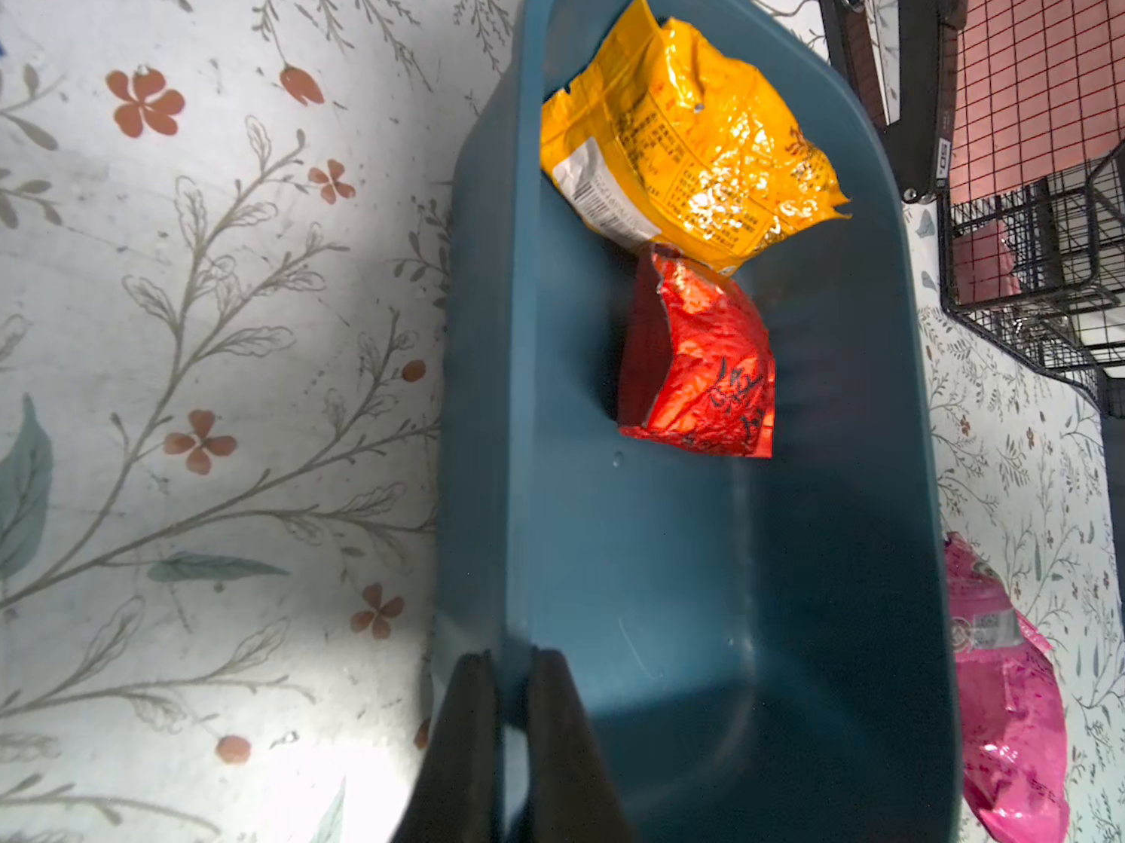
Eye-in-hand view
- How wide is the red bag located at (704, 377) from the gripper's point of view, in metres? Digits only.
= 0.053
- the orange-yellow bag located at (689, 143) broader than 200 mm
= No.
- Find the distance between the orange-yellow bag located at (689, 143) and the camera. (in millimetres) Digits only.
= 154
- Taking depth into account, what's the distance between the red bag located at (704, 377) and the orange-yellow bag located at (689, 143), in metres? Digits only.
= 0.067
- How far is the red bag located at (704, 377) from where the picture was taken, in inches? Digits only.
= 6.3
